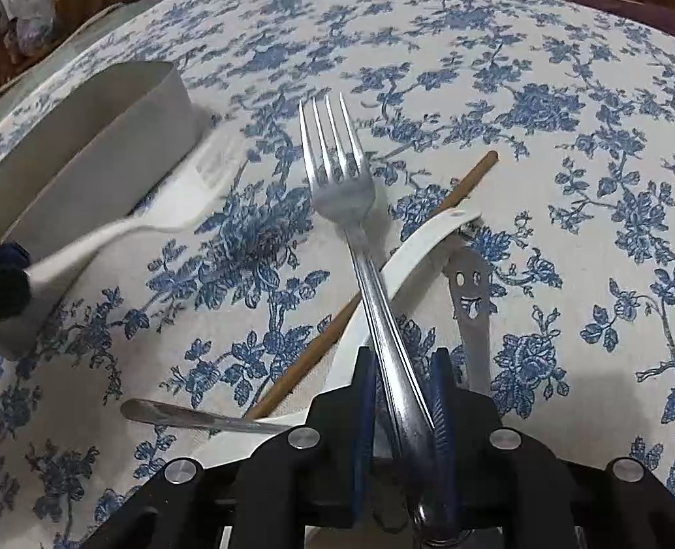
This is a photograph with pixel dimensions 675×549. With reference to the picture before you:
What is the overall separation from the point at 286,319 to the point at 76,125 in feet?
0.84

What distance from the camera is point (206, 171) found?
0.23 metres

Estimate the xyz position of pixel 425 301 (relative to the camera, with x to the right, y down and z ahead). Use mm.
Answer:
(35, 11, 157)

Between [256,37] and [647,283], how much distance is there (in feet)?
1.29

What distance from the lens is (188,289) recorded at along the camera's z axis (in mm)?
181

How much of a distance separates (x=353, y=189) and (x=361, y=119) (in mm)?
96

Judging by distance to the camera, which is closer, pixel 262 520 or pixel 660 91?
pixel 262 520

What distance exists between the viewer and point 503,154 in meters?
0.20

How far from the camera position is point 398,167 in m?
0.20

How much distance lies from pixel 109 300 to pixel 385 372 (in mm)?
149

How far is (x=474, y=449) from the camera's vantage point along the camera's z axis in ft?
0.25

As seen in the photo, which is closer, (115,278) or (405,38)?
(115,278)

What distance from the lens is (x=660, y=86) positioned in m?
0.22

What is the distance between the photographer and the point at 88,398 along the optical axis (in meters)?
0.16

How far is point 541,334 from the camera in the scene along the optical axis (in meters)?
0.14

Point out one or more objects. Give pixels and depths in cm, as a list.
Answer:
- metal fork (337, 187): 15.7 cm
- smiley handle (468, 292): 15.5 cm

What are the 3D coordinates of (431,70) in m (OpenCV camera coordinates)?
(0.064, -0.147, 0.259)

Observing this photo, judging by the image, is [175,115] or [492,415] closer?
[492,415]
